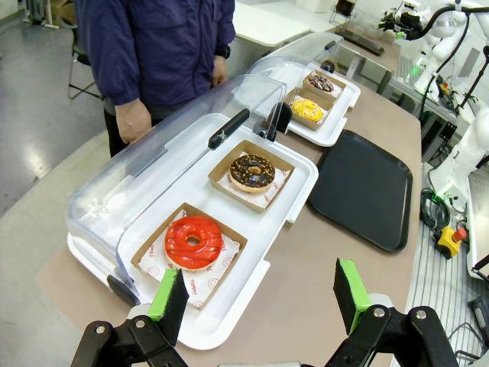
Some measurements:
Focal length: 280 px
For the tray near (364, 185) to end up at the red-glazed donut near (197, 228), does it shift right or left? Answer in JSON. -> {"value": "left"}
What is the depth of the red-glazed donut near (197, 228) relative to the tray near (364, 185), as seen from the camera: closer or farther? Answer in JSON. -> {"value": "closer"}
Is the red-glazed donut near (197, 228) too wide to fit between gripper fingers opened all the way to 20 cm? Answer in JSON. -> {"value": false}
